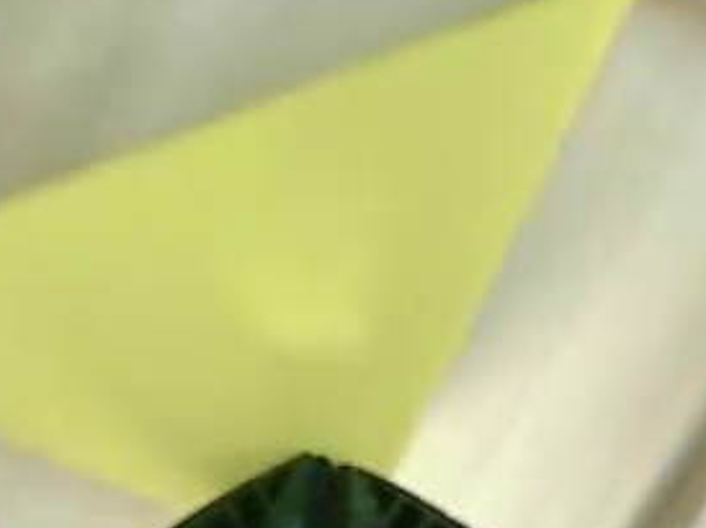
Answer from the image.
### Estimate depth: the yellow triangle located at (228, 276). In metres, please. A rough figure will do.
About 0.12 metres

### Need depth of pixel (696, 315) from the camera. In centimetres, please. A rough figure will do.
About 12 centimetres

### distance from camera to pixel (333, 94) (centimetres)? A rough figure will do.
About 11 centimetres

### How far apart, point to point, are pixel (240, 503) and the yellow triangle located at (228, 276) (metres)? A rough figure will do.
About 0.02 metres

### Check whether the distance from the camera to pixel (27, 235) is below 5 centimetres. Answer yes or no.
No

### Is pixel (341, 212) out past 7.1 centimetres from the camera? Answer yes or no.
Yes

